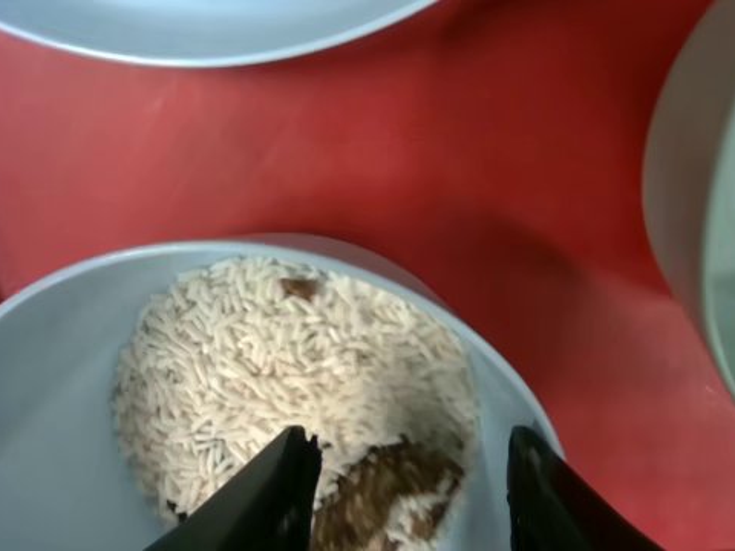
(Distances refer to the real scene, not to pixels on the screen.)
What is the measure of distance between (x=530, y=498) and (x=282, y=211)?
84 millimetres

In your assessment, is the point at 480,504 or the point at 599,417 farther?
the point at 599,417

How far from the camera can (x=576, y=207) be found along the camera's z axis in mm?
118

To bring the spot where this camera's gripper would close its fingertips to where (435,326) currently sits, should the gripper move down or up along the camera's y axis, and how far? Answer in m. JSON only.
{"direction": "up", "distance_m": 0.022}

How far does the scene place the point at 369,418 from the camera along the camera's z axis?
126mm

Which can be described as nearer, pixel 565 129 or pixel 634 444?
pixel 565 129

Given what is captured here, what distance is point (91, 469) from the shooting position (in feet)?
0.426

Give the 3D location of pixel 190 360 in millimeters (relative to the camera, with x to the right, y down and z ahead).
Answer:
(-44, 22, 130)

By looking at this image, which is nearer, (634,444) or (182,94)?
(182,94)

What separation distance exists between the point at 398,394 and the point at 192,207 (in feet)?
0.225

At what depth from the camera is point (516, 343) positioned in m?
0.132

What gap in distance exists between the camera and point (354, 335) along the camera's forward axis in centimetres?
12.2

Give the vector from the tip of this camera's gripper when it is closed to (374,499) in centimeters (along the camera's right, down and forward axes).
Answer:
(-0.6, 2.1, 2.7)

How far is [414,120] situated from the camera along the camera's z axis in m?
0.115

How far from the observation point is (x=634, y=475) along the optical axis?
0.479 ft

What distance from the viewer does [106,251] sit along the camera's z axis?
0.431ft

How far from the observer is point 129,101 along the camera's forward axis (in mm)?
119

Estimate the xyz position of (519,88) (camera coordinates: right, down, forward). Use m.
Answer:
(0.035, -0.043, 0.110)

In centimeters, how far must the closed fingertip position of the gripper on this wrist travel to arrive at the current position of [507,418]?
2.6

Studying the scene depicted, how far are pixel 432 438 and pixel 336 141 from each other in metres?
0.077

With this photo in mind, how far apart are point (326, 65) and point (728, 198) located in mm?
101

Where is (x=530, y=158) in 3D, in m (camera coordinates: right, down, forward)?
(0.039, -0.028, 0.115)

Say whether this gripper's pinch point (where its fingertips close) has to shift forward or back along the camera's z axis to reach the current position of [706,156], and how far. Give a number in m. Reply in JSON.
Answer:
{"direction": "back", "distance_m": 0.027}

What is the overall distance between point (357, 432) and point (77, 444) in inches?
2.69

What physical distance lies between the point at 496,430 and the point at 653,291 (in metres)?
0.056
